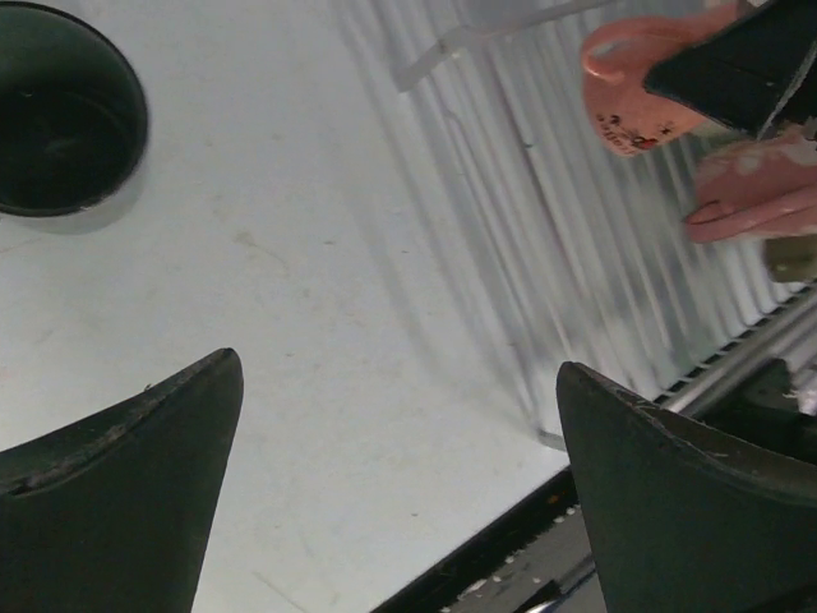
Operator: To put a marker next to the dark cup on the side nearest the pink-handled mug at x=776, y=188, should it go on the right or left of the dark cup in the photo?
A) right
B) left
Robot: A
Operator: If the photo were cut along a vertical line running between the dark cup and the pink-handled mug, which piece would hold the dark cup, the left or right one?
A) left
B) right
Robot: A
